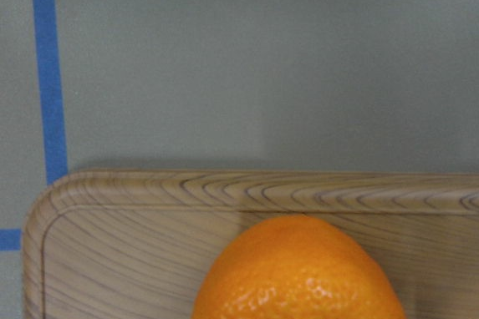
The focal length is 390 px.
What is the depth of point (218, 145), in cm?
16.9
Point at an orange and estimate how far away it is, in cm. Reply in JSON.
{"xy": [293, 273], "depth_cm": 11.6}
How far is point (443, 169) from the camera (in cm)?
16.7
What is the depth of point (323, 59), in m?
0.166
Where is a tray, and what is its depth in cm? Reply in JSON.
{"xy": [121, 244], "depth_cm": 15.9}
